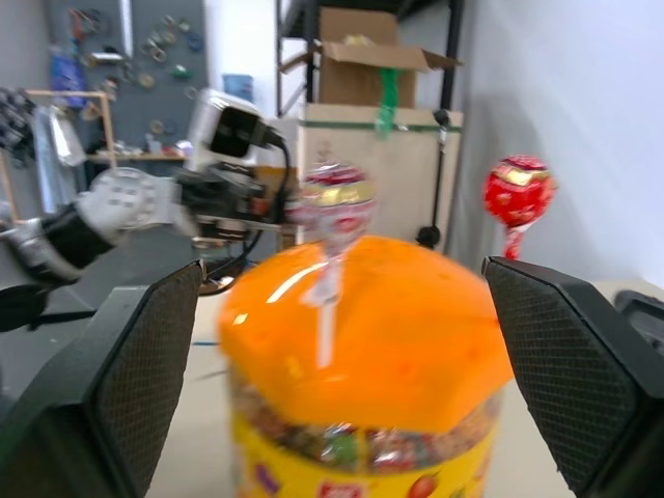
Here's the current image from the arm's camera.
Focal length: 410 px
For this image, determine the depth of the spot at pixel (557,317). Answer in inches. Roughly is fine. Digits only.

3

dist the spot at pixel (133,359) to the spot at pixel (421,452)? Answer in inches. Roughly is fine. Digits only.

6

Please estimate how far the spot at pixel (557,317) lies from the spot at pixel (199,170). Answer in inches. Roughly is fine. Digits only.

13

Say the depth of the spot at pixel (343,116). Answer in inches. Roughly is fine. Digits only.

38

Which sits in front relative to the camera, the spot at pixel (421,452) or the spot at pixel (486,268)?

spot at pixel (486,268)

